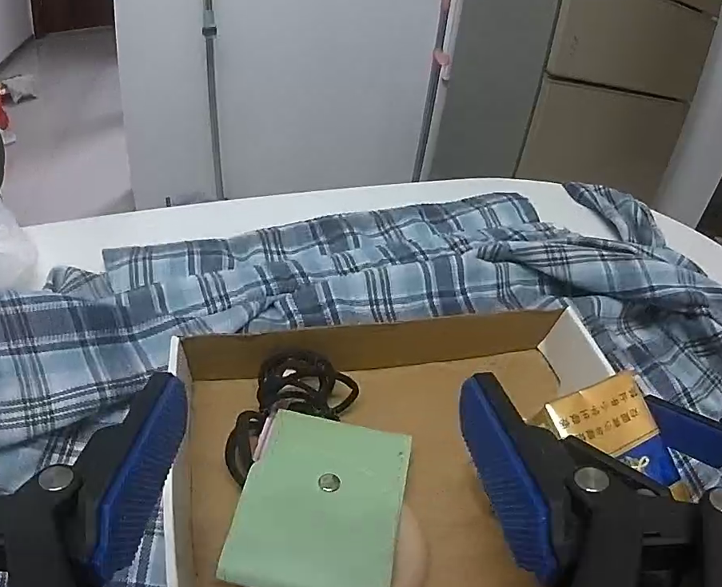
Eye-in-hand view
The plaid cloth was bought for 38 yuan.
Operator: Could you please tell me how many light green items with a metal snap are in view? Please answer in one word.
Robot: One
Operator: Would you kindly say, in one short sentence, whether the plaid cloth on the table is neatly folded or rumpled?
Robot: The plaid cloth is rumpled.
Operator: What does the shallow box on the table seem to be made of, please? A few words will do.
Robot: Brown and white cardboard
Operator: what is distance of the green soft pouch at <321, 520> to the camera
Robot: about 196 millimetres
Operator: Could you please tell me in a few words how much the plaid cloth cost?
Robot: 38 yuan
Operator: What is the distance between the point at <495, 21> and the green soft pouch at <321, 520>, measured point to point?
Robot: about 1207 millimetres
